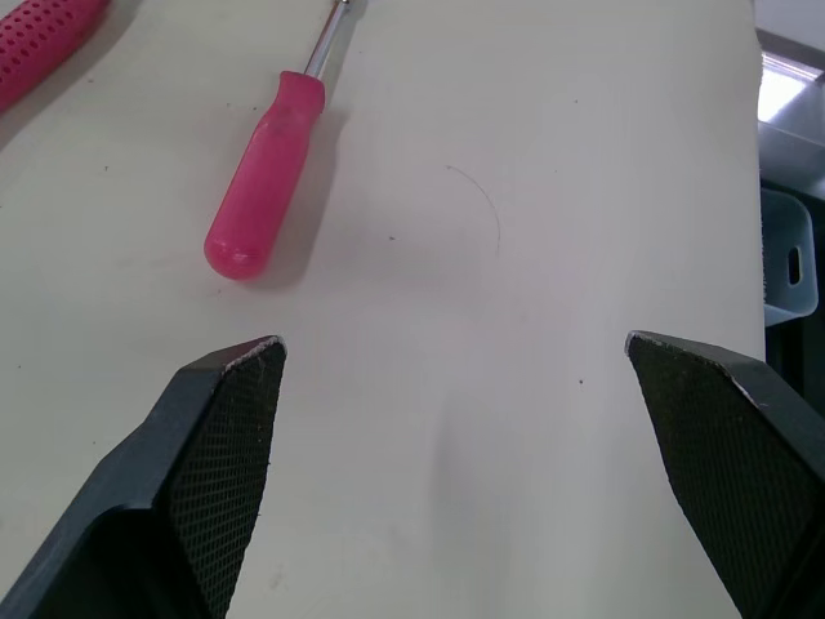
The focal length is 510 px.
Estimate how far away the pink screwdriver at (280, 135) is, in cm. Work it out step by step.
Physical size ≈ 1.9 cm
Edges: (257, 127), (308, 146)
Apparent size = √((308 − 257)² + (146 − 127)²) = 54 px
Depth = focal length × physical size / apparent size = 510 × 1.9 / 54 = 17.9 cm
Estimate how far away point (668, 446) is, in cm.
8.7
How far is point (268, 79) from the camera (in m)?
0.204
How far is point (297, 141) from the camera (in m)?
0.185
